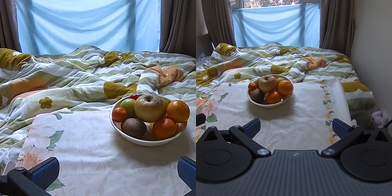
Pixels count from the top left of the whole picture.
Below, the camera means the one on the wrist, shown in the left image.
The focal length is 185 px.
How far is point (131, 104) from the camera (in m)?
0.459
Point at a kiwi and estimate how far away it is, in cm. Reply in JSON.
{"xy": [133, 127], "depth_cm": 40.8}
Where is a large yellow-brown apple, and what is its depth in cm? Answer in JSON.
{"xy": [149, 107], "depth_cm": 40.5}
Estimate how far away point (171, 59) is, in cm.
127.5
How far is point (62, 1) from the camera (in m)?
1.278
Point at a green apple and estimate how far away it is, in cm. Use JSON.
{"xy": [127, 105], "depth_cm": 45.9}
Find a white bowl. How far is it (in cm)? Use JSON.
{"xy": [150, 143], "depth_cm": 38.1}
